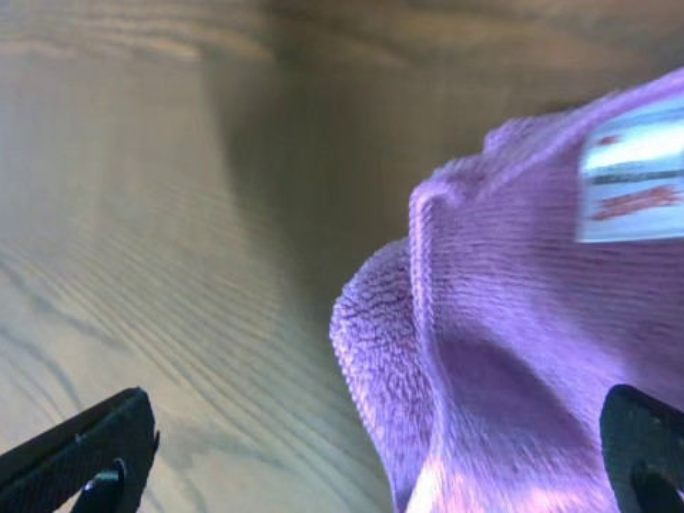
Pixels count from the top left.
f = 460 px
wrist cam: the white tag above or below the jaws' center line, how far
Roughly 4.4 cm up.

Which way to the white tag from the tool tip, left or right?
Right, that's it.

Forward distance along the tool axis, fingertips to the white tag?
That'd be 3.5 cm.

